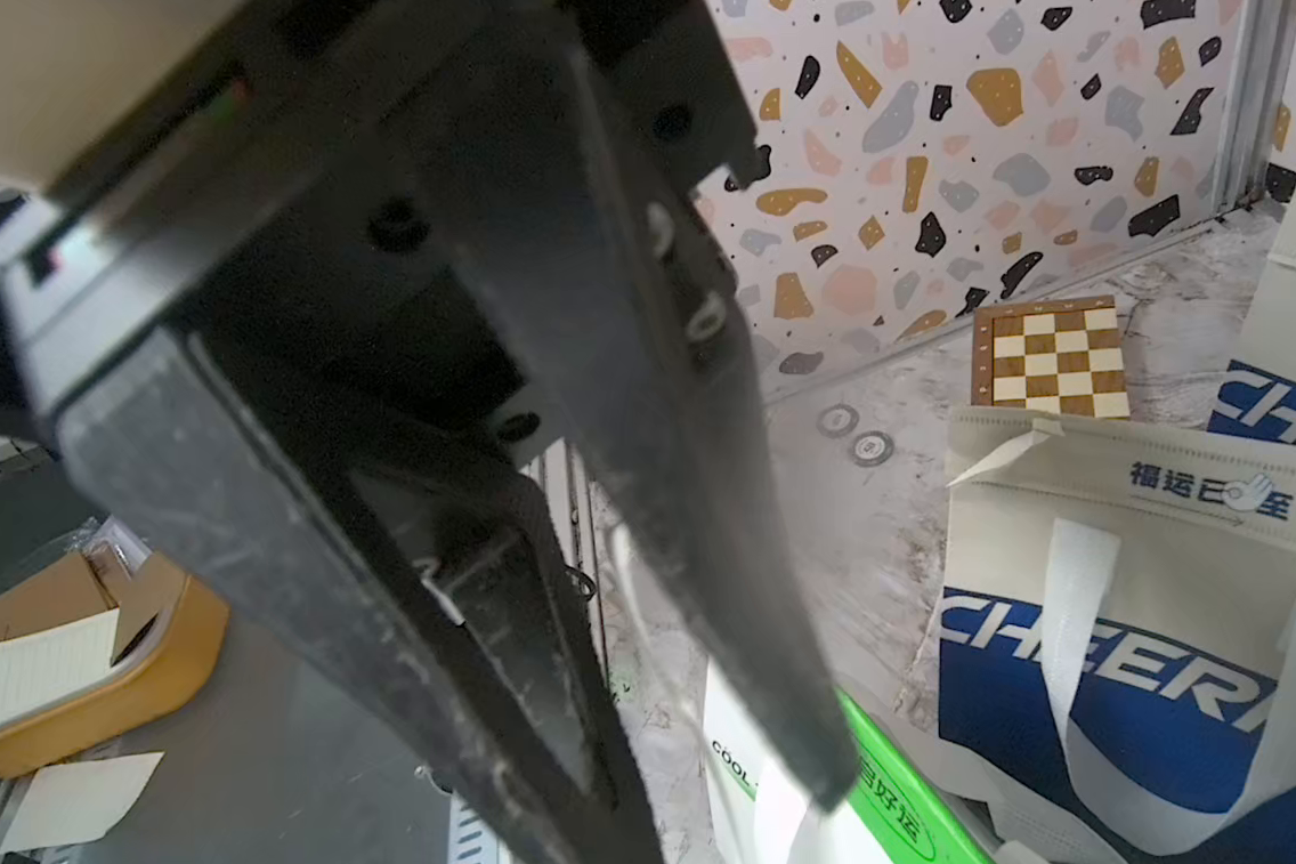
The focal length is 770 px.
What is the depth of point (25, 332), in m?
0.083
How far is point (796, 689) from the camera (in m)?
0.079
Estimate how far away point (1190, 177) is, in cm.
78.9
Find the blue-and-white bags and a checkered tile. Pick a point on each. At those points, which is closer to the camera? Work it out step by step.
Blue-and-white bags: at (1261, 675), depth ≈ 29.4 cm
Checkered tile: at (1052, 356), depth ≈ 65.2 cm
Depths: 29.4 < 65.2
Answer: blue-and-white bags
